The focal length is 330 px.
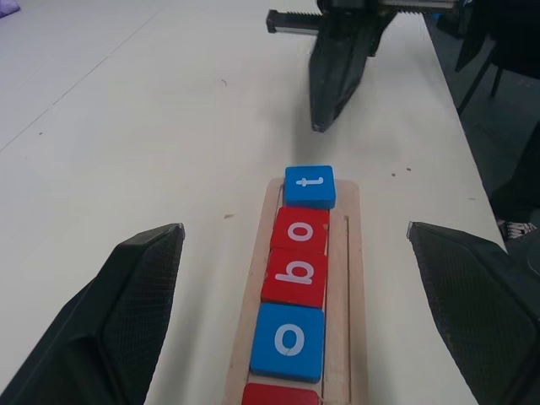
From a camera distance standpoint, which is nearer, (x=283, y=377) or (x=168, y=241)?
(x=168, y=241)

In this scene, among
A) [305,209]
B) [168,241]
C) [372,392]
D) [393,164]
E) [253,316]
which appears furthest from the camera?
[393,164]

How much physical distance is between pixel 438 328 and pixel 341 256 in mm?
95

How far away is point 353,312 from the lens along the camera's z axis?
0.162 m

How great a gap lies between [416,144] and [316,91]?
0.107 m

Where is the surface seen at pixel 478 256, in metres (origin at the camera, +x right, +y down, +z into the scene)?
(0.046, 0.011, 0.073)

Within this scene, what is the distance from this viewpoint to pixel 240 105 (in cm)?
30.7

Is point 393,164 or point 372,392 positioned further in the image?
point 393,164

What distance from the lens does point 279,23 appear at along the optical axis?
0.221 m

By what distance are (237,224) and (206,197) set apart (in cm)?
3.4

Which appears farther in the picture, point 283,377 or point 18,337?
point 18,337

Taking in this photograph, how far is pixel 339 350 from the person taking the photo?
0.150 metres

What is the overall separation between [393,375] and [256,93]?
0.263m

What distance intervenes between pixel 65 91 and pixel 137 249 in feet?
1.196

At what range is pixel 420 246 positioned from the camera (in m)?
0.098

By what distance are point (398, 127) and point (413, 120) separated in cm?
1.7

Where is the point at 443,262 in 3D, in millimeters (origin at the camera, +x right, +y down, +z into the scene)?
(45, 14, 86)

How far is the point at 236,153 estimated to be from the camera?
0.259 meters

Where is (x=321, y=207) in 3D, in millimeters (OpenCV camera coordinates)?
(30, 0, 200)

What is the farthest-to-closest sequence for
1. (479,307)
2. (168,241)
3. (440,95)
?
(440,95)
(168,241)
(479,307)

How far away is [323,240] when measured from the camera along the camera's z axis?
184mm

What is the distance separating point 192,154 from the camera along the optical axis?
0.860 ft

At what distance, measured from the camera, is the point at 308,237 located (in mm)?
186
